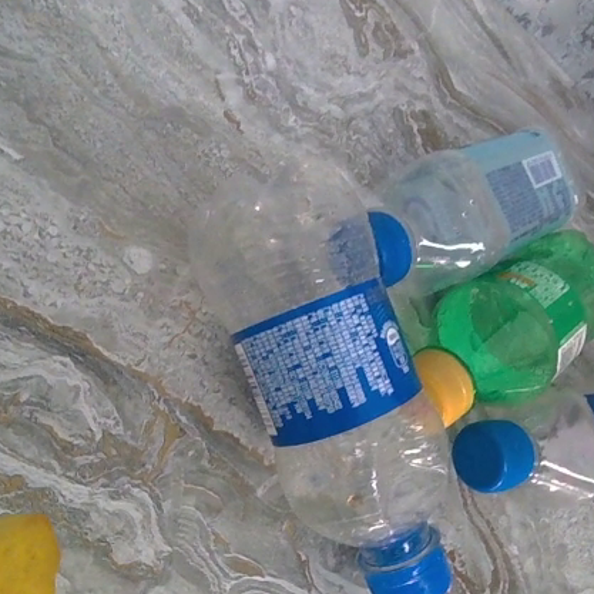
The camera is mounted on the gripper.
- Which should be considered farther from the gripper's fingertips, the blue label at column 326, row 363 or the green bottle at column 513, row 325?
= green bottle
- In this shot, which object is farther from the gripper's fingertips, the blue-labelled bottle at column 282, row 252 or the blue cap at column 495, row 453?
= blue cap
